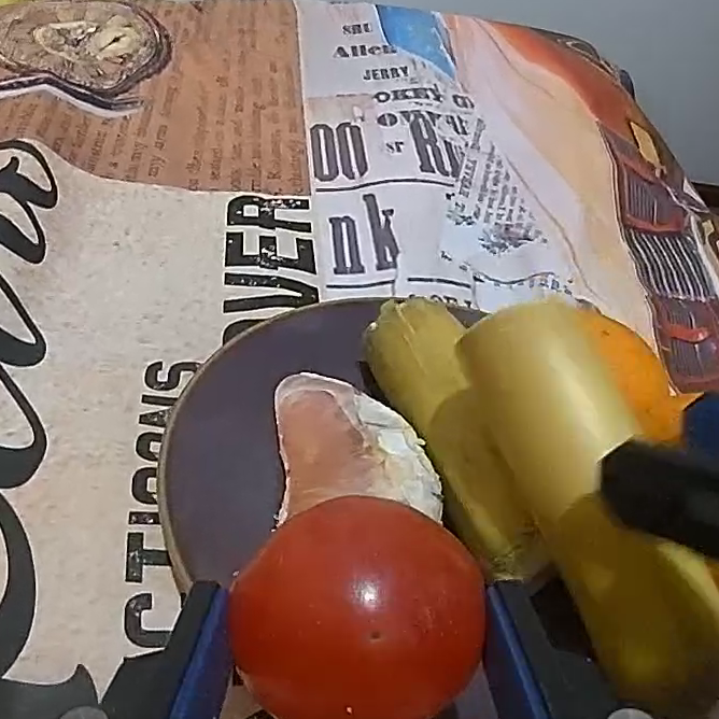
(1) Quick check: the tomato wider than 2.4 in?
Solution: no
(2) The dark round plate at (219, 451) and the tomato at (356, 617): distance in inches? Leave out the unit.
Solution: 4
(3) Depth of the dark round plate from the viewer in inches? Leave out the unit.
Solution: 7
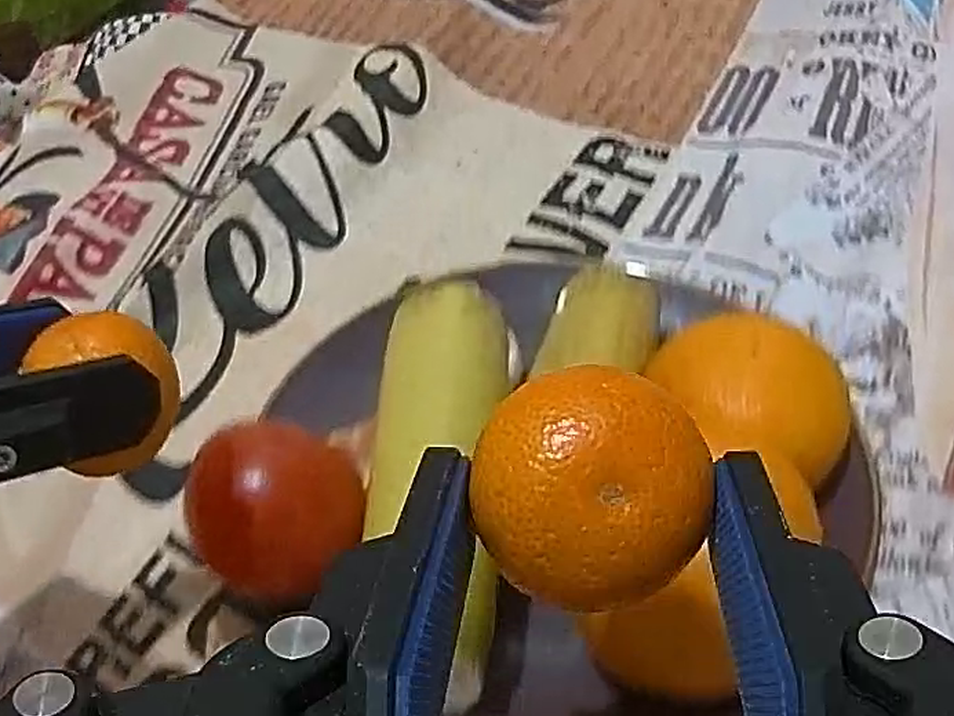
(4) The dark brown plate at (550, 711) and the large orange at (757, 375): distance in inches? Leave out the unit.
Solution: 4
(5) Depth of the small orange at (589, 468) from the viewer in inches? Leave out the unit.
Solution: 4
